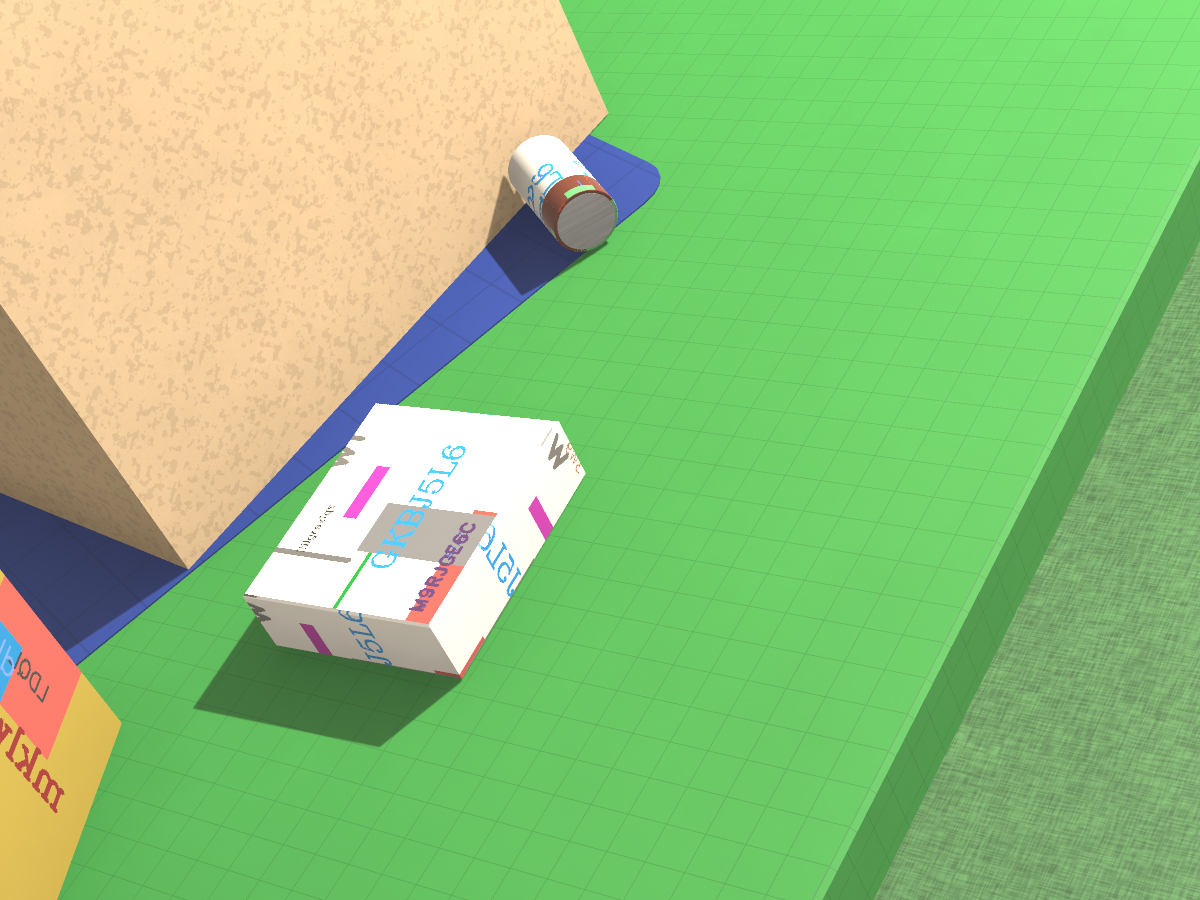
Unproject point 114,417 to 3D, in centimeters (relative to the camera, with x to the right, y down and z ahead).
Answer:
(-16.5, -1.1, 76.2)

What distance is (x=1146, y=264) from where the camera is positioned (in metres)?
0.74

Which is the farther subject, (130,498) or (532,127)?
(532,127)

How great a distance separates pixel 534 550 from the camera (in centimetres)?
74.0

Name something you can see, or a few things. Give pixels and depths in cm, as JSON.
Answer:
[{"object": "box", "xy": [417, 538], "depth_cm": 72.7}]

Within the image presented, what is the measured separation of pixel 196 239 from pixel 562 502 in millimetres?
156

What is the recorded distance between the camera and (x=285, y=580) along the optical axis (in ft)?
2.42

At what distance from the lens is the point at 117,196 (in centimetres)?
74.3

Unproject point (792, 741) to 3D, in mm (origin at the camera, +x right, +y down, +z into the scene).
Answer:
(56, 84, 647)

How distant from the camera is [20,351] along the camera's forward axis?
29.13 inches

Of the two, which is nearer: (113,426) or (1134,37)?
(113,426)

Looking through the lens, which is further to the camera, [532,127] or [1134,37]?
[532,127]

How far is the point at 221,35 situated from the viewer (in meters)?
0.76

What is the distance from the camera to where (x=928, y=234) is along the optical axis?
0.79m

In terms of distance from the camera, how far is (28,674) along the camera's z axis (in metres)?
0.71

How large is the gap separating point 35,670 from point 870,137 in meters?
0.36

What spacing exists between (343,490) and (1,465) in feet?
0.55

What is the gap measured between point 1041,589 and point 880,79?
82.9 centimetres
